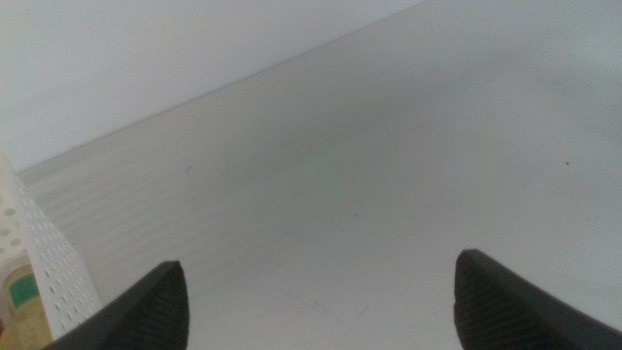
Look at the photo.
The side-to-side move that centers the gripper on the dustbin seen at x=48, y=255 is 20 cm left.
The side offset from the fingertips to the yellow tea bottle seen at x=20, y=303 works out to 24 cm left.
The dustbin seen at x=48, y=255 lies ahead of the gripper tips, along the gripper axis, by 19 cm.
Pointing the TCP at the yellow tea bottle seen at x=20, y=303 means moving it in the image down.
